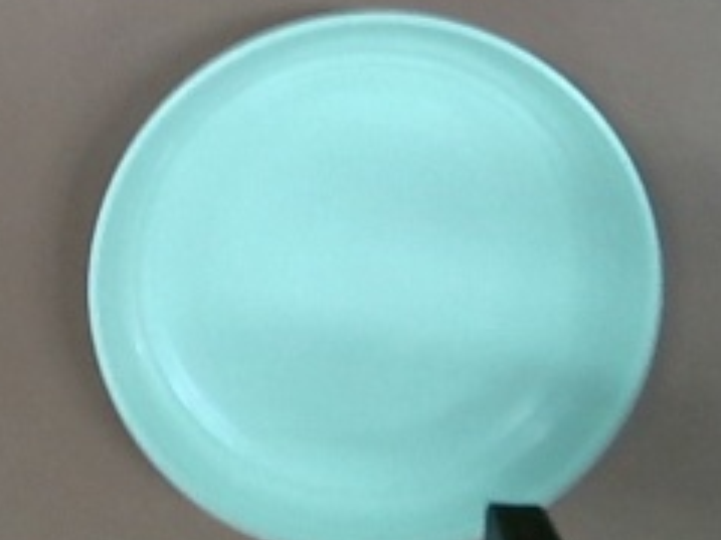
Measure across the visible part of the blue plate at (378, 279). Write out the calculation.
Actual size ≈ 19.7 cm
Edges: (88, 286), (659, 286)
Apparent size = 659 − 88 = 571 px
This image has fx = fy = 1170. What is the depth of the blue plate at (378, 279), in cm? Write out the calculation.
Distance from the camera = focal length × actual size / apparent size = 1170 × 19.7 / 571 = 40.4 cm
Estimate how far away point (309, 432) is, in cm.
43.4
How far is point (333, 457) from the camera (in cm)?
43.5
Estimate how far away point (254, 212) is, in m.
0.42
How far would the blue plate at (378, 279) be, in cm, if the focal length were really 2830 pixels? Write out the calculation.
Distance from the camera = focal length × actual size / apparent size = 2830 × 19.7 / 571 = 97.6 cm
